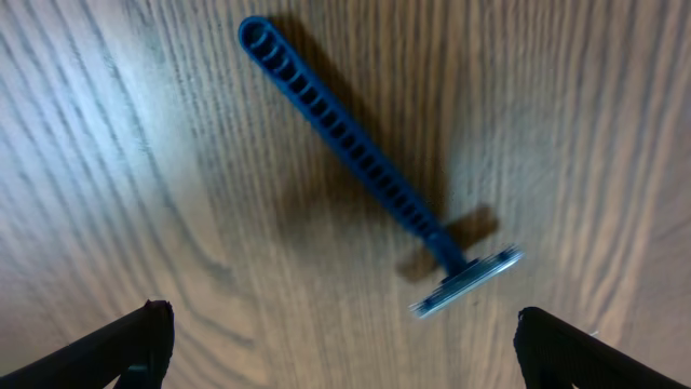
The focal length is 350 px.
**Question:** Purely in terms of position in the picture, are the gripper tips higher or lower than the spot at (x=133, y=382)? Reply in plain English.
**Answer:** In the picture, the gripper tips appear higher than the spot at (x=133, y=382).

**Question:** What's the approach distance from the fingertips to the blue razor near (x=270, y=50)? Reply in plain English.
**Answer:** The blue razor near (x=270, y=50) is 3.7 centimetres ahead.

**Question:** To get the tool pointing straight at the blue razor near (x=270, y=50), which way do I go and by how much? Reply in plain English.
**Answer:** That's 2.1 centimetres to the left and 6.5 centimetres up.

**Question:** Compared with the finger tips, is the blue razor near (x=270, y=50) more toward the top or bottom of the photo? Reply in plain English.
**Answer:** The blue razor near (x=270, y=50) is closer to the top edge than the finger tips.

